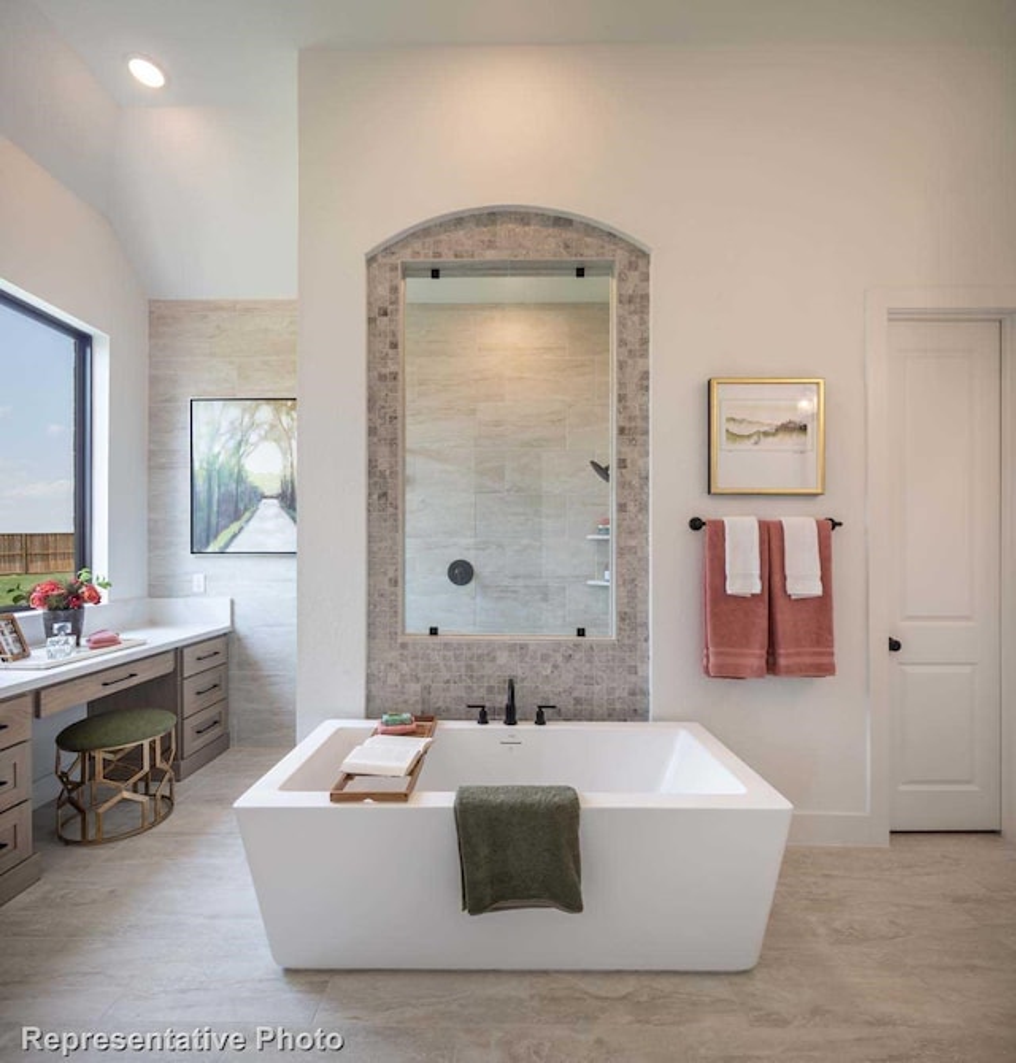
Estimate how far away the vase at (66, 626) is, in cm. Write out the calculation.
Edges: (42, 621), (84, 621)
Physical size ≈ 19.3 cm
Size in pixels = 84 − 42 = 42 px
Focal length ≈ 610 px
Depth = focal length × physical size ÷ size in pixels = 610 × 19.3 ÷ 42 = 280.3 cm
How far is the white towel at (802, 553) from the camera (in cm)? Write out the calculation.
Edges: (798, 517), (805, 599)
Physical size ≈ 32.3 cm
Size in pixels = √((805 − 798)² + (599 − 517)²) = 82 px
Depth = focal length × physical size ÷ size in pixels = 610 × 32.3 ÷ 82 = 240.3 cm
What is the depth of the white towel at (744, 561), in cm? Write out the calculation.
Edges: (741, 516), (743, 597)
Physical size ≈ 31.5 cm
Size in pixels = √((743 − 741)² + (597 − 516)²) = 81 px
Depth = focal length × physical size ÷ size in pixels = 610 × 31.5 ÷ 81 = 237.2 cm
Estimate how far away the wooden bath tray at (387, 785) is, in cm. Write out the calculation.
Edges: (331, 802), (435, 719)
Physical size ≈ 37.9 cm
Size in pixels = √((435 − 331)² + (802 − 719)²) = 133 px
Depth = focal length × physical size ÷ size in pixels = 610 × 37.9 ÷ 133 = 173.8 cm
